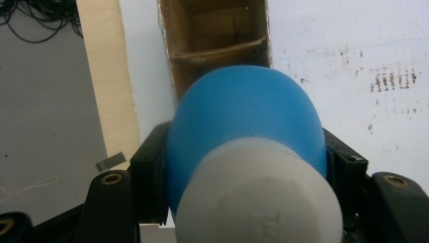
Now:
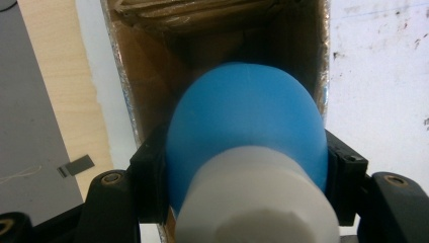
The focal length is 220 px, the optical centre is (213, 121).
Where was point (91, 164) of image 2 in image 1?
[123, 159]
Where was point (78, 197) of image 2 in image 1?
hidden
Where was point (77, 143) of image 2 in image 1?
[115, 143]
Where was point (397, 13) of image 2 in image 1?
[341, 54]
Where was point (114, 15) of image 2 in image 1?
[171, 60]
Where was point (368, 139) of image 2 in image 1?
hidden
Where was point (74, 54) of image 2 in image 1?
[119, 77]
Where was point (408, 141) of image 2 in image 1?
[358, 142]
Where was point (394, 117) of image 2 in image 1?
[347, 124]
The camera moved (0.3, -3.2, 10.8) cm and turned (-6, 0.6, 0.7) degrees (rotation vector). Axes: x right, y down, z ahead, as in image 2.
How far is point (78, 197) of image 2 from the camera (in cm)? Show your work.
Same point in image 1: hidden, so can't triangulate
Depth by eye ≈ 104.1 cm
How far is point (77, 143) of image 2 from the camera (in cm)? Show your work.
Same point in image 1: (115, 143)
Lens distortion: small
Corrected for the turn = (115, 143) rotated by (6, -0.6, -0.7) degrees = (113, 121)
Parallax in x = 113 - 77 = 36 px
Pixels from centre = 113 - 213 = -100 px
Depth = (focal length * move right - pixels from centre * move ahead) / parallax = (220 * 0.3 - (-100) * 10.8) / 36 = (66 - (-1080)) / 36 = 1146 / 36 = 31.8 cm
